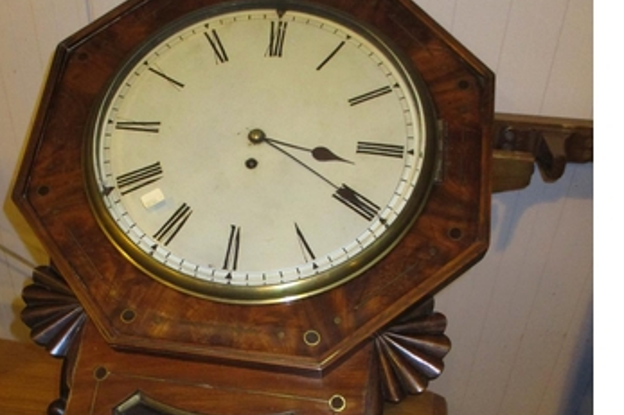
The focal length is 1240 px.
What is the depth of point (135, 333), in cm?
112.3
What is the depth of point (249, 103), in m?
1.193
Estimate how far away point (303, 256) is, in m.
1.129
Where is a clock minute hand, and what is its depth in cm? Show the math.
Location: (338, 189)
Opposite edges: (252, 130), (378, 214)
Size in pixels = √((378 − 252)² + (214 − 130)²) = 151 px
Physical size ≈ 13.9 cm
Distance = focal length × physical size / size in pixels = 1240 × 13.9 / 151 = 114.1 cm
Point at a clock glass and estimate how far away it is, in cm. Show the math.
Location: (259, 151)
Opposite edges: (87, 180), (436, 126)
Size in pixels = √((436 − 87)² + (180 − 126)²) = 353 px
Physical size ≈ 33.3 cm
Distance = focal length × physical size / size in pixels = 1240 × 33.3 / 353 = 117.0 cm
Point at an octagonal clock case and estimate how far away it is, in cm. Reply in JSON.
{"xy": [240, 291], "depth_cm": 112.3}
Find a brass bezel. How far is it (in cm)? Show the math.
Location: (267, 288)
Opposite edges: (90, 205), (439, 126)
Size in pixels = √((439 − 90)² + (205 − 126)²) = 358 px
Physical size ≈ 32.4 cm
Distance = focal length × physical size / size in pixels = 1240 × 32.4 / 358 = 112.2 cm
